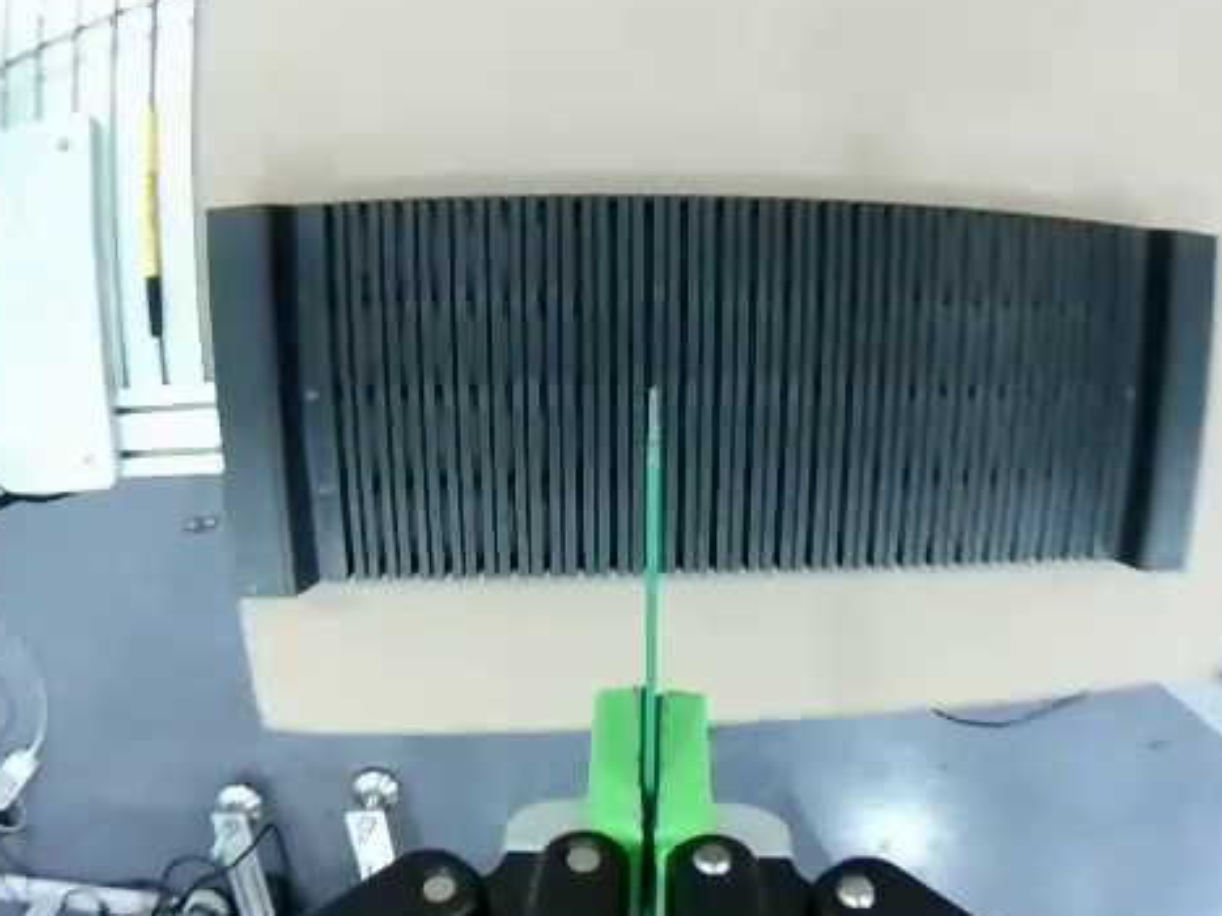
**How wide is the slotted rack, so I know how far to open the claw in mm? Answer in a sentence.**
It's about 175 mm across.

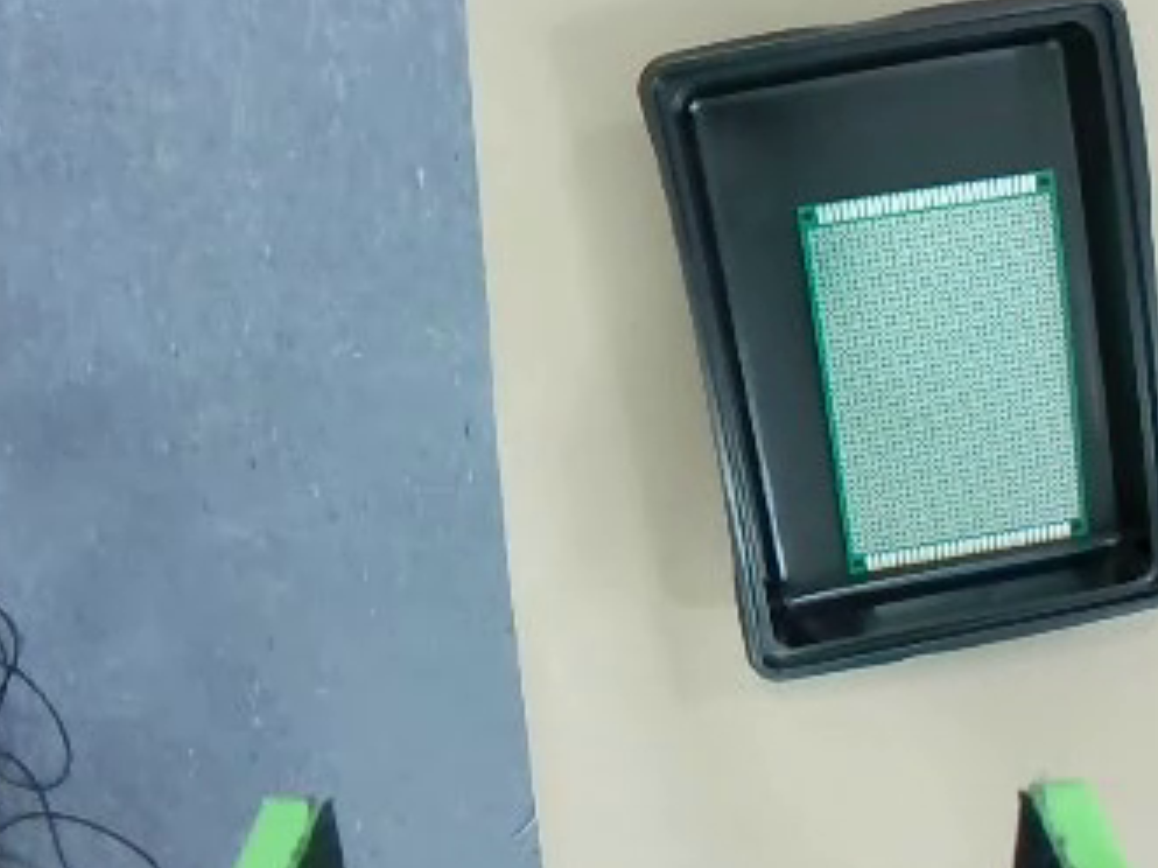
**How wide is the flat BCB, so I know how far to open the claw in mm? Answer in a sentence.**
It's about 80 mm across.

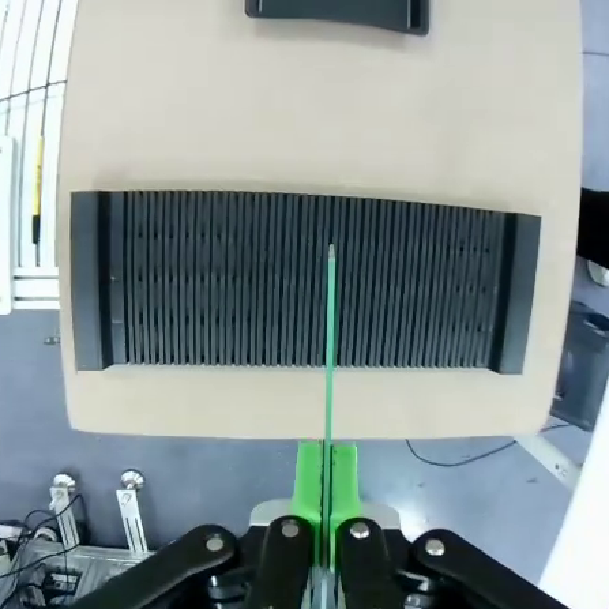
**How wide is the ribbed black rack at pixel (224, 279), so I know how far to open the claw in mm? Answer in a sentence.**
It's about 176 mm across.

